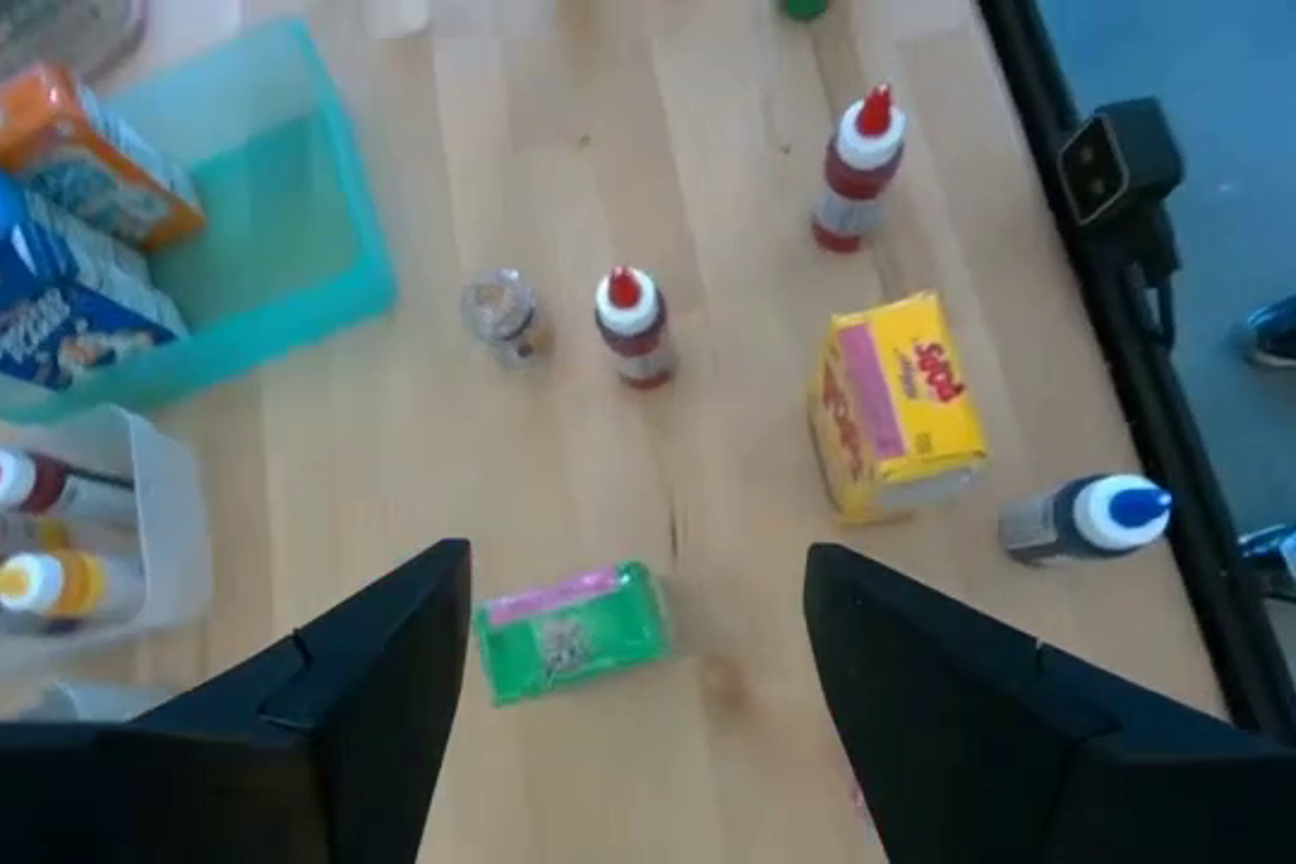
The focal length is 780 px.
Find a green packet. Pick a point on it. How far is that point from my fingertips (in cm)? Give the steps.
Where the fingertips would meet: pixel (636, 576), depth ≈ 11.0 cm
Green packet: pixel (574, 632), depth ≈ 29.6 cm
Ahead = object depth - fingertip depth = 29.6 - 11.0 = 18.6 cm
Right of the fingertips ≈ -0.6 cm
Down from the fingertips ≈ 5.4 cm
Total distance = sqrt(ahead^2 + right^2 + down^2) = sqrt(18.6^2 + (-0.6)^2 + 5.4^2) = 19.4 cm
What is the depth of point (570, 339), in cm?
45.7
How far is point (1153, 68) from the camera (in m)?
1.239
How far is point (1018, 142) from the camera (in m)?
0.430
